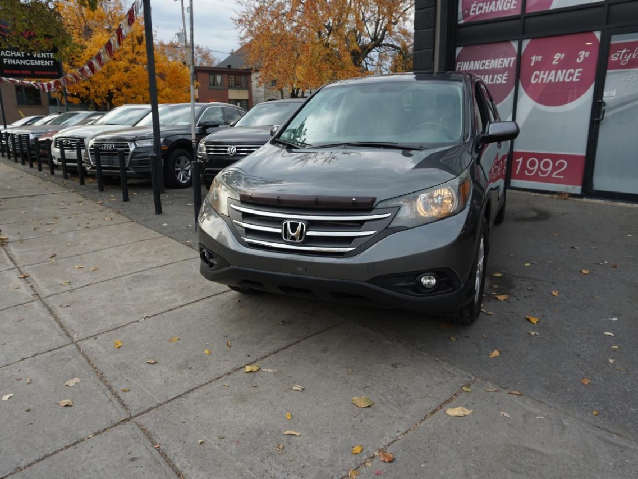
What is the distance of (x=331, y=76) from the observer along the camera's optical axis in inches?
1032

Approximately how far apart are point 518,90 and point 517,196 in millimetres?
1820

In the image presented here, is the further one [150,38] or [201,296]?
[150,38]

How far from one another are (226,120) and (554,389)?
31.8ft

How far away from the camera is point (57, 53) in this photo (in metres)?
11.3

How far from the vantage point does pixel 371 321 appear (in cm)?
375

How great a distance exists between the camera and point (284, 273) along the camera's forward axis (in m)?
3.01

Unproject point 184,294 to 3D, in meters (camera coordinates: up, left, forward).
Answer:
(-0.49, 1.20, 4.36)

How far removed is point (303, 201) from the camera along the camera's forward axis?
118 inches

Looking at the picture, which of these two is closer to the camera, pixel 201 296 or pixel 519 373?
pixel 519 373

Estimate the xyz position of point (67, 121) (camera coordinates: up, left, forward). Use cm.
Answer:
(431, 918, 1772)

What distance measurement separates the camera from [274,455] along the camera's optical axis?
7.82 feet

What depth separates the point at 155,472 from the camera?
2.29 m

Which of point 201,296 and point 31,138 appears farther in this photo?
point 31,138

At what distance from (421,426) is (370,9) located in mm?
26339

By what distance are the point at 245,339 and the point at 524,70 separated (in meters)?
7.09

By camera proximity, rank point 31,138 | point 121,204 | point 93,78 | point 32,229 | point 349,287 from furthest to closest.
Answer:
point 93,78, point 31,138, point 121,204, point 32,229, point 349,287

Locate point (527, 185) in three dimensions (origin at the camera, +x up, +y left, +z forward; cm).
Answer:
(95, -364, 850)

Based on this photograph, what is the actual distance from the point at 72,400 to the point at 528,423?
2.56 meters

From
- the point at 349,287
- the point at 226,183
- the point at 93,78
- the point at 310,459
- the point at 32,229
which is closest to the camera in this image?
the point at 310,459

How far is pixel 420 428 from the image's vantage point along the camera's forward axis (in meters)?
2.55

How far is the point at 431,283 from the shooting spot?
2907 mm

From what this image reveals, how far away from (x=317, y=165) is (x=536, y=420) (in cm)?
206
